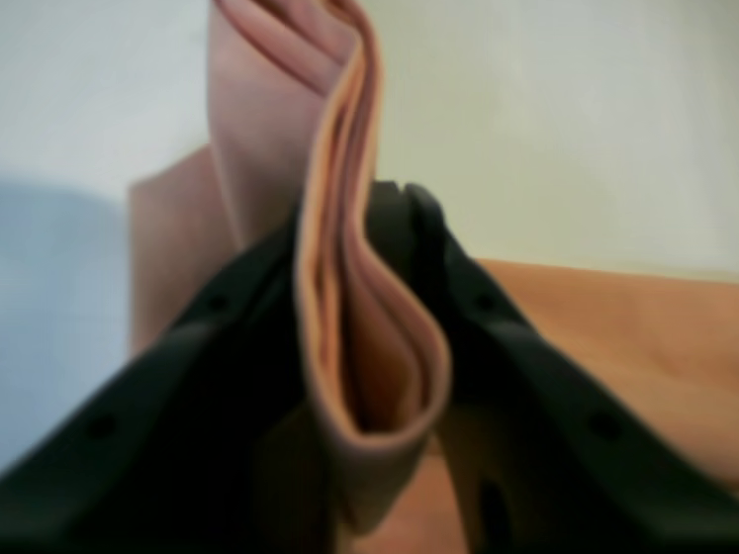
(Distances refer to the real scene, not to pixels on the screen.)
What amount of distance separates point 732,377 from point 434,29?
0.208 m

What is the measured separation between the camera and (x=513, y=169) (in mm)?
241

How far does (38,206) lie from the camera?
170 mm

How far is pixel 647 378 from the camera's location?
0.204 m

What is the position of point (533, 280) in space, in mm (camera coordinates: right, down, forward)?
(65, 1, 216)

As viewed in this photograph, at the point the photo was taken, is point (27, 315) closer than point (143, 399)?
No

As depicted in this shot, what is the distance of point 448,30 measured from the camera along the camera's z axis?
0.269 metres

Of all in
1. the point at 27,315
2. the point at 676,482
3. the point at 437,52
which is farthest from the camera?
the point at 437,52

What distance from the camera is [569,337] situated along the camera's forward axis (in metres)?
0.208

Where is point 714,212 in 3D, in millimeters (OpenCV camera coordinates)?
(176, -33, 275)

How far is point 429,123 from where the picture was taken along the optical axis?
0.781ft

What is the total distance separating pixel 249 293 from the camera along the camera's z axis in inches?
3.42

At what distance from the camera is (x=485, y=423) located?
8.0 cm

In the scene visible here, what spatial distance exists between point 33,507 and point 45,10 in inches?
8.58

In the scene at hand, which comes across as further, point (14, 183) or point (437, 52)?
point (437, 52)

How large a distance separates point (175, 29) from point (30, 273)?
0.119 m

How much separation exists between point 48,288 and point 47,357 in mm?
22

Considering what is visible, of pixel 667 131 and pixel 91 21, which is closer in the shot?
pixel 91 21

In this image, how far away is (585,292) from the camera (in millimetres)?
221

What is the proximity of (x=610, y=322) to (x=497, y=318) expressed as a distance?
0.158 meters

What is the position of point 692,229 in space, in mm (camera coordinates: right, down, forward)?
(157, -24, 264)

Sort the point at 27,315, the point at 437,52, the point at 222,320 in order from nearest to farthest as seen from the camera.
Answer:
the point at 222,320 < the point at 27,315 < the point at 437,52
